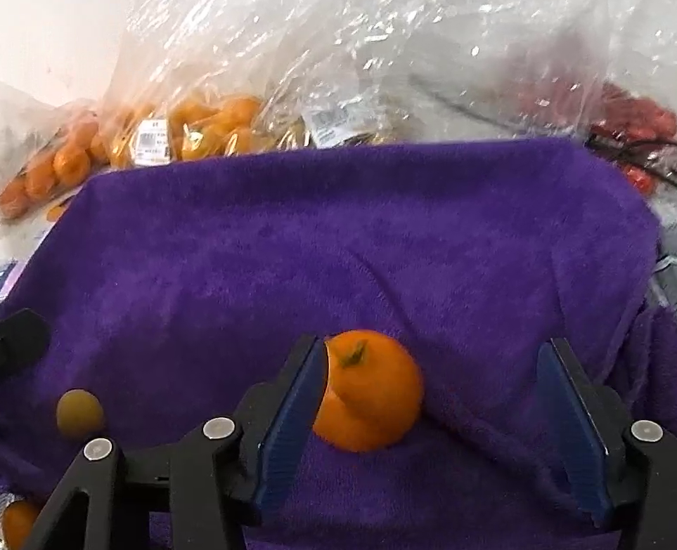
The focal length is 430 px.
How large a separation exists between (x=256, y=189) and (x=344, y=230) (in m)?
0.062

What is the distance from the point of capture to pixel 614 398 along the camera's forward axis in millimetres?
75

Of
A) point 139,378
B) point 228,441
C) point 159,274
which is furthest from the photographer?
point 159,274

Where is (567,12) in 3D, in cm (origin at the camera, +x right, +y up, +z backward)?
(11.1, 13.3, -16.7)

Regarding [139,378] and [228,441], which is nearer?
[228,441]

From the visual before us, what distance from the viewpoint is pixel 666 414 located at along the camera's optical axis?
10.6cm

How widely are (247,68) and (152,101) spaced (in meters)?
0.090

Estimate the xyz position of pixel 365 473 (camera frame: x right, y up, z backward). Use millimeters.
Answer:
(7, -72, -146)

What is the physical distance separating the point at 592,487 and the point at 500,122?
0.225 meters

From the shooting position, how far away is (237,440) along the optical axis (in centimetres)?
7.9

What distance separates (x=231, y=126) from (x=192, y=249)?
10.7 cm

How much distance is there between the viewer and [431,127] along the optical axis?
252 millimetres

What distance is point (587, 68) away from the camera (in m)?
0.190

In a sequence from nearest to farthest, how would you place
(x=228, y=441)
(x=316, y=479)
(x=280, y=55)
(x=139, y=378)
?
(x=228, y=441), (x=316, y=479), (x=139, y=378), (x=280, y=55)

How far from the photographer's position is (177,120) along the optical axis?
0.994 ft

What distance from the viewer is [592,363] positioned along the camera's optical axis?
135 mm

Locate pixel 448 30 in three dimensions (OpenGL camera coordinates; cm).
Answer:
(5.5, 13.3, -20.3)

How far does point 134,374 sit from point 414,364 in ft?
0.458

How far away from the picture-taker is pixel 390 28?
22.0cm

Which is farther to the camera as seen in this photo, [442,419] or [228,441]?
[442,419]

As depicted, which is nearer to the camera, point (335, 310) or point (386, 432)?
point (386, 432)

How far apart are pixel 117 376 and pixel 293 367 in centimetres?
14.3

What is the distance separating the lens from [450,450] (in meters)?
0.145
